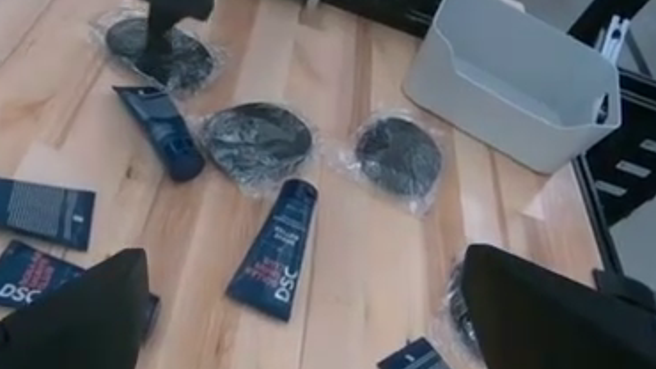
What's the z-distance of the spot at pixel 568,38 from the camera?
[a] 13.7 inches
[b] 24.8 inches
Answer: [b] 24.8 inches
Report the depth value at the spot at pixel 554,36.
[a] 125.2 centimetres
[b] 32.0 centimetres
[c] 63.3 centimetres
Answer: [c] 63.3 centimetres
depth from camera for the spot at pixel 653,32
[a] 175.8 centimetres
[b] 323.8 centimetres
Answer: [b] 323.8 centimetres
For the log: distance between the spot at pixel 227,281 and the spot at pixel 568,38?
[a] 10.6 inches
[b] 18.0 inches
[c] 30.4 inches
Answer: [b] 18.0 inches
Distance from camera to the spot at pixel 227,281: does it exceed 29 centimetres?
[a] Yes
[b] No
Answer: [a] Yes
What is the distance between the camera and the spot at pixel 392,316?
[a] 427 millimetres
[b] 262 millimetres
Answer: [a] 427 millimetres
